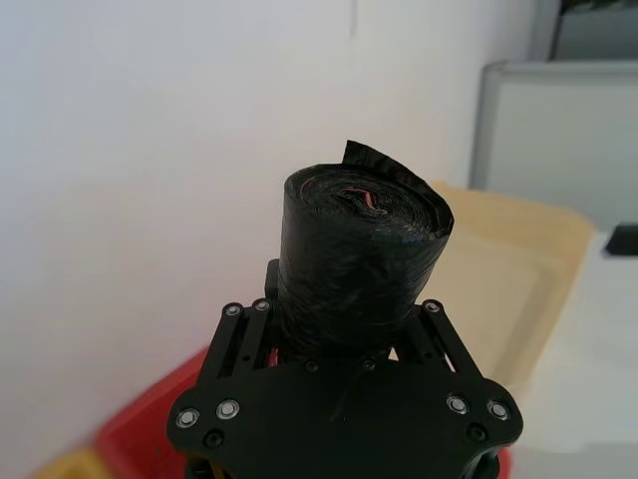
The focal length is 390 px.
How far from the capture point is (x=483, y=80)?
0.828m

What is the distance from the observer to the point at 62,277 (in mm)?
254

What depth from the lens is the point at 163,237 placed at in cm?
31.1

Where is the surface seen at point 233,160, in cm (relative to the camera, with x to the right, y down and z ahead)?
(-7.6, -7.3, 35.5)

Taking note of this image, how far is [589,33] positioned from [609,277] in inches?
26.55

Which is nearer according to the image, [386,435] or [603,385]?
[386,435]

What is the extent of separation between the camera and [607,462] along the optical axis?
0.324 metres

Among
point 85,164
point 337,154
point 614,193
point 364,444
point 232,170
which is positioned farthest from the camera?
point 614,193

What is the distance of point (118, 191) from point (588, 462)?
428 mm

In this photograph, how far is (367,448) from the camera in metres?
0.099

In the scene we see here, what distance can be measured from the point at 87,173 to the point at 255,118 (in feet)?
0.530

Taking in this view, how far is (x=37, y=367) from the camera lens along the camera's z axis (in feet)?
0.824

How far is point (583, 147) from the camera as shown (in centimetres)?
73.2

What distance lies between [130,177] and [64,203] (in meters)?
0.047

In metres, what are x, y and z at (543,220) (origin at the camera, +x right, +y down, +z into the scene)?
(0.335, -0.031, 0.579)

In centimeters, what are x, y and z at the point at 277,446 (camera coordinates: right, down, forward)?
(-1.0, 5.3, 10.0)

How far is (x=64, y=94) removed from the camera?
0.771 feet

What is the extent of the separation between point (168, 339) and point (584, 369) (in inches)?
16.68

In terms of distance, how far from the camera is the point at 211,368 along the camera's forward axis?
5.17 inches

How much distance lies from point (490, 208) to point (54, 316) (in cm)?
56.8

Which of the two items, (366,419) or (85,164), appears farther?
(85,164)

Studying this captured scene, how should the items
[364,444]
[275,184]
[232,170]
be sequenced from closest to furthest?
[364,444] → [232,170] → [275,184]
